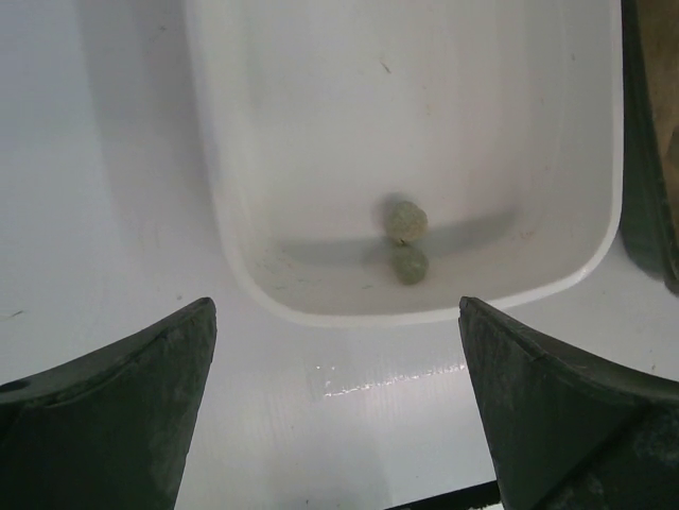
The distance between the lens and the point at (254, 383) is 0.328 m.
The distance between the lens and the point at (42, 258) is 0.294 m.
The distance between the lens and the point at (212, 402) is 0.324 m.
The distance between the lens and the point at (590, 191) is 0.300 m.
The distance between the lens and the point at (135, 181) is 0.301 m.
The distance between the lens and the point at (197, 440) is 0.324 m.
